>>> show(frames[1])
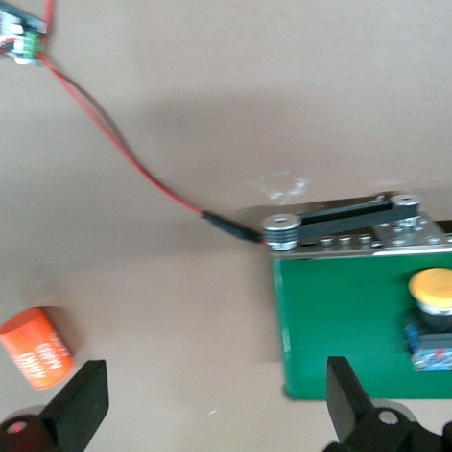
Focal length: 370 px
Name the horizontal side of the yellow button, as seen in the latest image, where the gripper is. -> left
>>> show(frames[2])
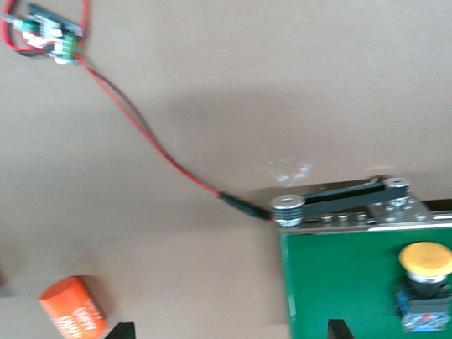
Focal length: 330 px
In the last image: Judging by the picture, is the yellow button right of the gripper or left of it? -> right
